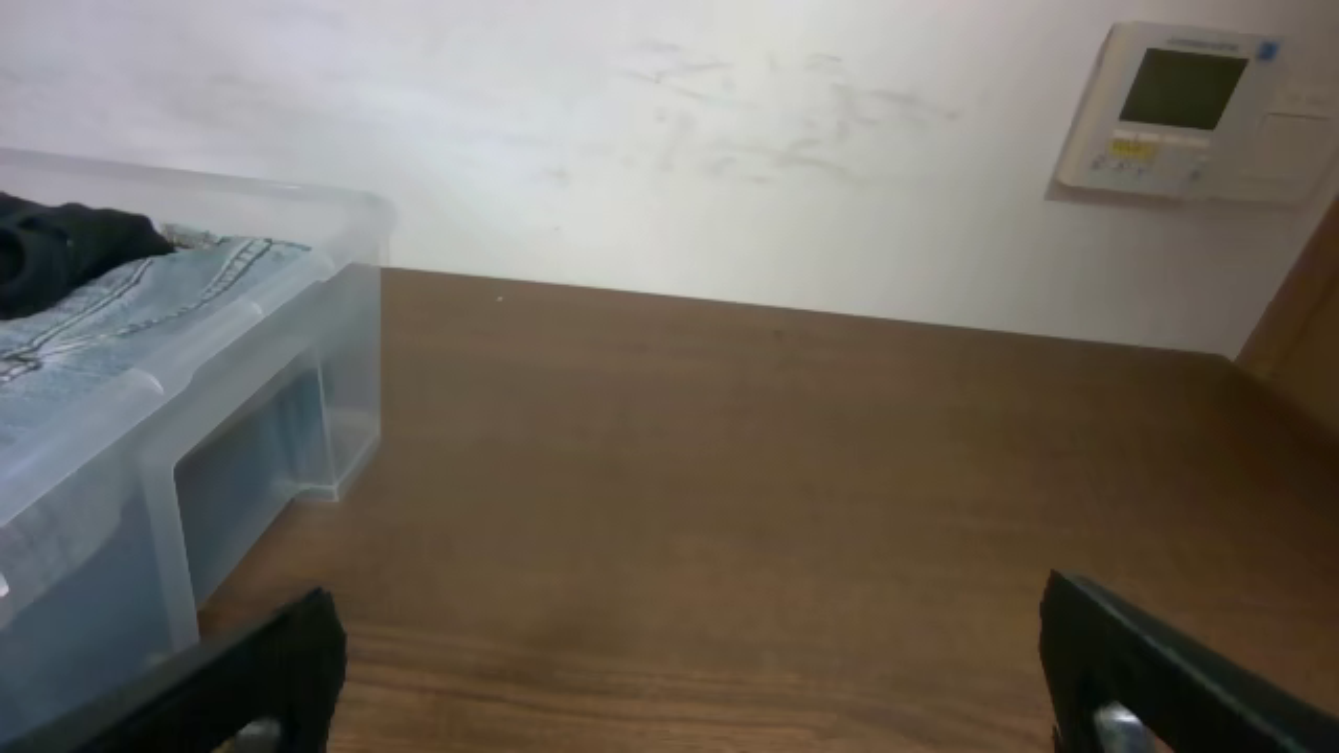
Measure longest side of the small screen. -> 8.0 cm
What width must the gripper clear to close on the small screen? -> 5.5 cm
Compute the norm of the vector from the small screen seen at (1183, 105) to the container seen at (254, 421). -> 67.1 cm
